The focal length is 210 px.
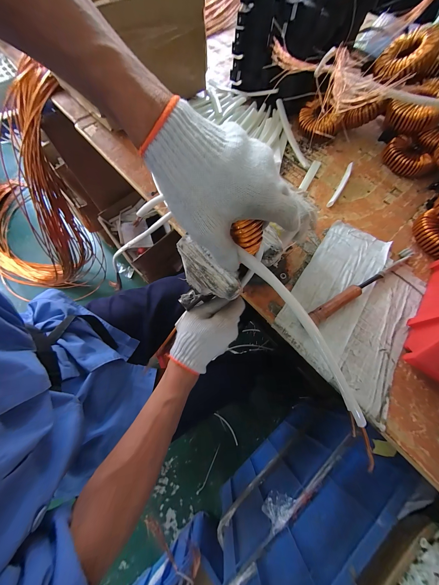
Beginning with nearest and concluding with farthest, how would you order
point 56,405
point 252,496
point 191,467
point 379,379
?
1. point 56,405
2. point 379,379
3. point 252,496
4. point 191,467

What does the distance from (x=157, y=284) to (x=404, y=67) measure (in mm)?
735

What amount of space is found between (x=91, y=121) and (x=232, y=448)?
1.31 meters

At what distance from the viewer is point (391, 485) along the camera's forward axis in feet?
1.22

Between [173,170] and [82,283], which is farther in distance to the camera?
[82,283]

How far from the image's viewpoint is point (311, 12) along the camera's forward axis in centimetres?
42.3

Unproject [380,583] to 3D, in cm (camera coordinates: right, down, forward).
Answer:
(25.1, 45.4, 32.1)

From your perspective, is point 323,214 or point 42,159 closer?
point 323,214

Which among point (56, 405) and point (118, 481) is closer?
point (118, 481)

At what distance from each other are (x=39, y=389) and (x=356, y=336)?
465 mm

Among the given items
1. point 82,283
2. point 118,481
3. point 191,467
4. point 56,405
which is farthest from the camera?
point 82,283

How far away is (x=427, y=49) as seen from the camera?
1.399 ft

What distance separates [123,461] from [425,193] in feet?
2.55

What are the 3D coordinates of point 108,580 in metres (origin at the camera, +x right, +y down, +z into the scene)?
(-0.442, 1.150, 0.821)

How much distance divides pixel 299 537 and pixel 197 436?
632 mm

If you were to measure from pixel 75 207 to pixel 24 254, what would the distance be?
27.69 inches

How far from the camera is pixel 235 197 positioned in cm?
16.9

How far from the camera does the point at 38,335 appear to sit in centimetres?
38.8

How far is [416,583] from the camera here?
0.29m

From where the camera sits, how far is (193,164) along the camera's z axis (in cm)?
15.6

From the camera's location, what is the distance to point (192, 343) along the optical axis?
0.29 metres

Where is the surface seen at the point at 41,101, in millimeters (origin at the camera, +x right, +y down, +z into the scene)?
(-515, -554, 595)

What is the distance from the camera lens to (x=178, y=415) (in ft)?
0.93
